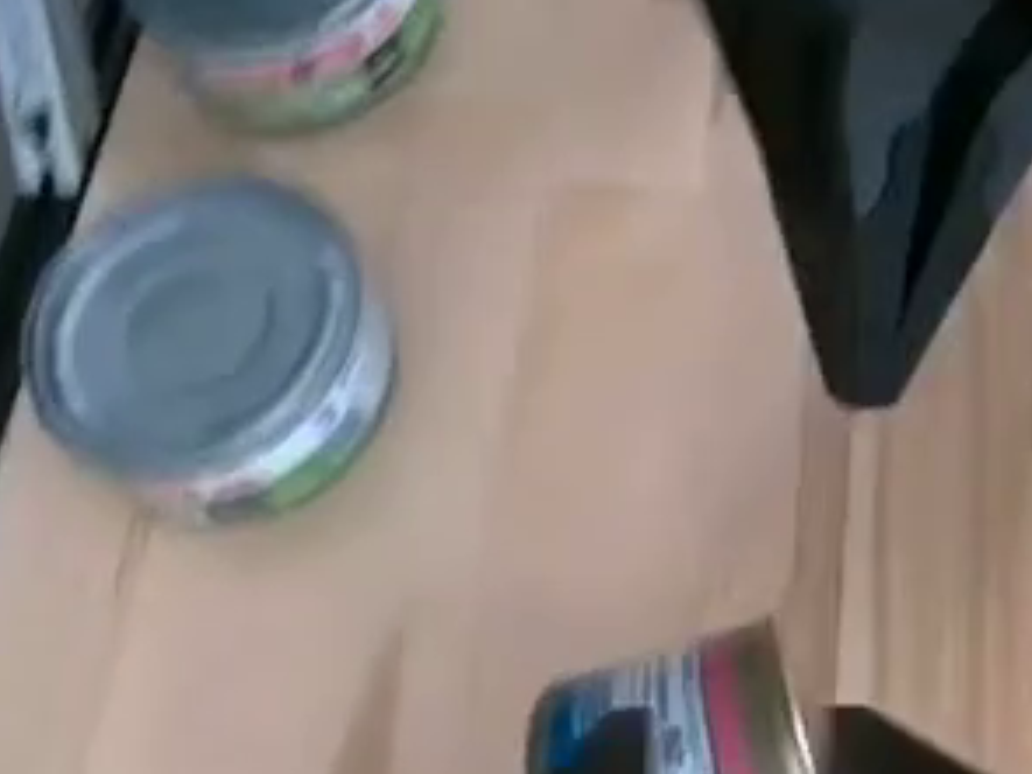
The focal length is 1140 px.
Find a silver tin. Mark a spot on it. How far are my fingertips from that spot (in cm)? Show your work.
Where the fingertips would meet: pixel (753, 755), depth ~ 10.9 cm
Silver tin: pixel (288, 12), depth ~ 30.4 cm
Forward = object depth - fingertip depth = 30.4 - 10.9 = 19.5 cm
Right of the fingertips ~ -10.6 cm
Down from the fingertips ~ -16.6 cm
Distance = sqrt(forward**2 + right**2 + down**2) = sqrt(19.5**2 + (-10.6)**2 + (-16.6)**2) = 27.7 cm
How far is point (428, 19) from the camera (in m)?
0.326
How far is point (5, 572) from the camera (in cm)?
29.2
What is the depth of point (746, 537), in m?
0.272
